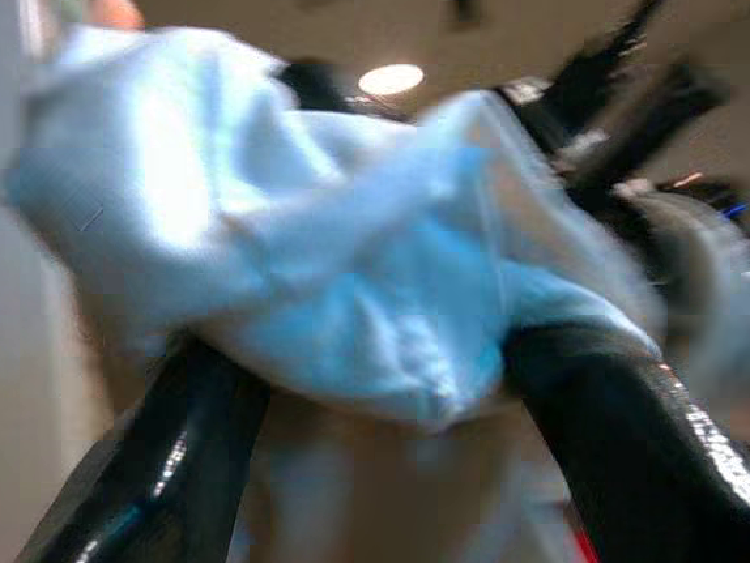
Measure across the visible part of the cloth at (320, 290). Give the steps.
Physical span ~ 4.3 cm
Edges: (295, 390), (364, 118)
Span in the image = sqrt((364 - 295)**2 + (390 - 118)**2) = 281 px
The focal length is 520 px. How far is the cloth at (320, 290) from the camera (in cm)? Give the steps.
Depth = focal length * physical span / span in the image = 520 * 4.3 / 281 = 8.0 cm
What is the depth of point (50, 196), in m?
0.064
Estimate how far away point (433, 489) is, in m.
0.097
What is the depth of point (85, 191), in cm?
6.3
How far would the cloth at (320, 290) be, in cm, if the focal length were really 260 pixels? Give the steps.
Depth = focal length * physical span / span in the image = 260 * 4.3 / 281 = 4.0 cm
